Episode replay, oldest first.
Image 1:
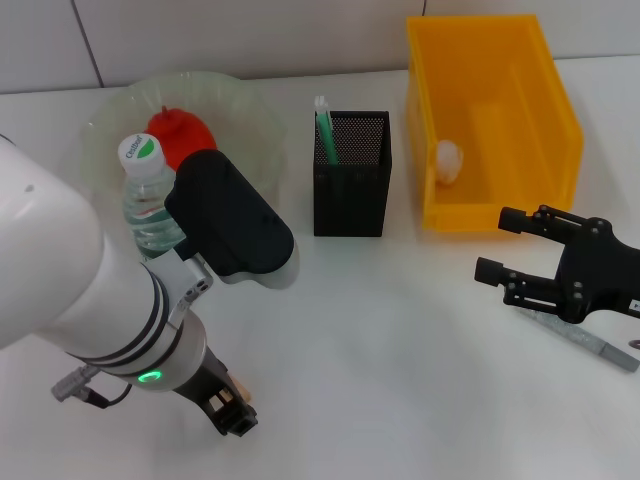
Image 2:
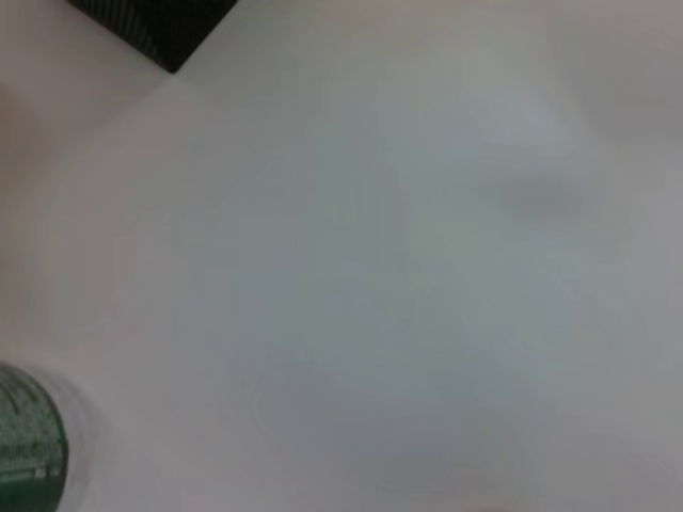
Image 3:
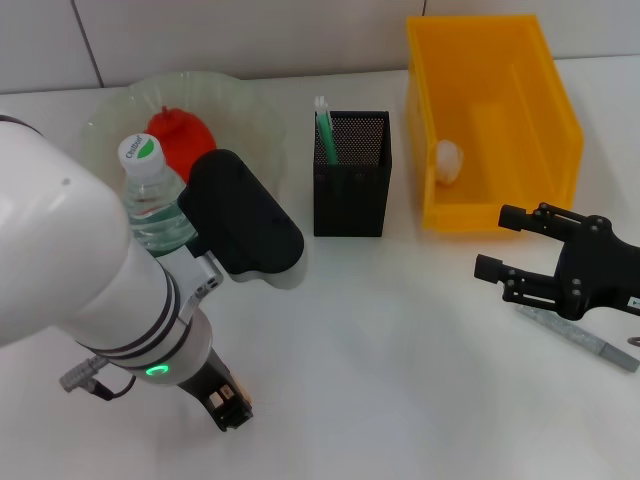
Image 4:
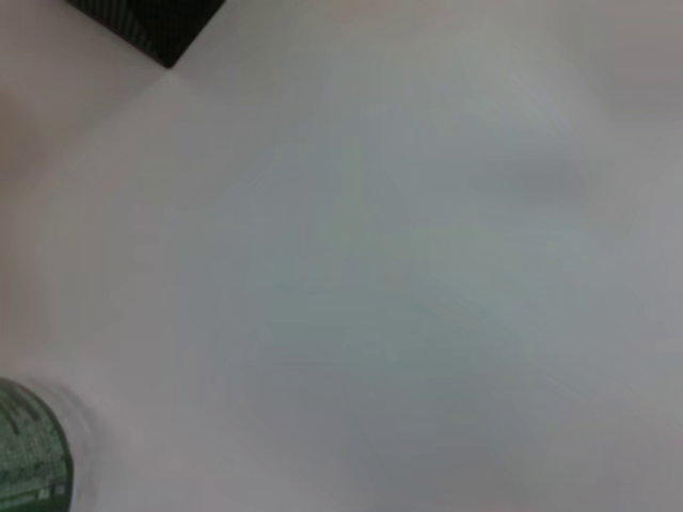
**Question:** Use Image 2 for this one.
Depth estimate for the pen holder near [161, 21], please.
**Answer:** 21.3 centimetres

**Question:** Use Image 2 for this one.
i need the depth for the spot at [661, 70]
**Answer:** 23.1 centimetres

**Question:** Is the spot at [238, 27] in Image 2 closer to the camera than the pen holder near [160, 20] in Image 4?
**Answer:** Nope

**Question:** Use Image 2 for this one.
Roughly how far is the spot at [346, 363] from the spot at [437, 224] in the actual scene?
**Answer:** 5.6 centimetres

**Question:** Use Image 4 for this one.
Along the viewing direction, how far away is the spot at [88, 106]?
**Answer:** 22.7 centimetres

